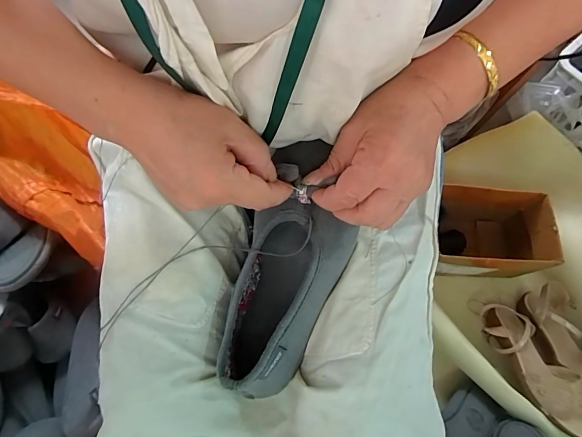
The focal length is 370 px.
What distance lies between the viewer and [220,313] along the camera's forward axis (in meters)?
0.34

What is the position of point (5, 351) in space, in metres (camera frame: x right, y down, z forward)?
(-0.437, 0.203, 0.571)

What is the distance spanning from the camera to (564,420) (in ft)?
2.04

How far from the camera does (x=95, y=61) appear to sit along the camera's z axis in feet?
0.76

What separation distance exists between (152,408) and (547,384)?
26.68 inches

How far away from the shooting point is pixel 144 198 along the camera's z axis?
1.162 ft

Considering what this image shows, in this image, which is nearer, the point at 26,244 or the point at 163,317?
the point at 163,317

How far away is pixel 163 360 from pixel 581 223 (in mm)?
799

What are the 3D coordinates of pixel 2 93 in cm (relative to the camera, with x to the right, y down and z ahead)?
(-45.8, -19.9, 60.2)

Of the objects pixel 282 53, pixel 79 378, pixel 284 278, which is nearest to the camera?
pixel 282 53

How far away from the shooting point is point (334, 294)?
0.33 metres

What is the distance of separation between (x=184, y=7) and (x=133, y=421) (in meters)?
0.30

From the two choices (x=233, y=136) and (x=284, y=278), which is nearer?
(x=233, y=136)

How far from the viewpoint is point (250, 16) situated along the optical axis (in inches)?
7.64

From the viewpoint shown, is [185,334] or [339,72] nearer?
[339,72]

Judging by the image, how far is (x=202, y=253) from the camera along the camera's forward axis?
0.34m

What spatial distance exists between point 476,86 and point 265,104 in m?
0.16

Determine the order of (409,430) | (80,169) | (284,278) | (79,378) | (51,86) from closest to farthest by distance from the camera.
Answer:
(51,86) < (409,430) < (284,278) < (79,378) < (80,169)

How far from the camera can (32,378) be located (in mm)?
607

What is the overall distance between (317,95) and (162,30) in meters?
0.10

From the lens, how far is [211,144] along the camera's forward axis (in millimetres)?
242

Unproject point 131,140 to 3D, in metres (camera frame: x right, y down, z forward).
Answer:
(-0.105, -0.051, 0.248)

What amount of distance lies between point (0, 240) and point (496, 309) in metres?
0.89
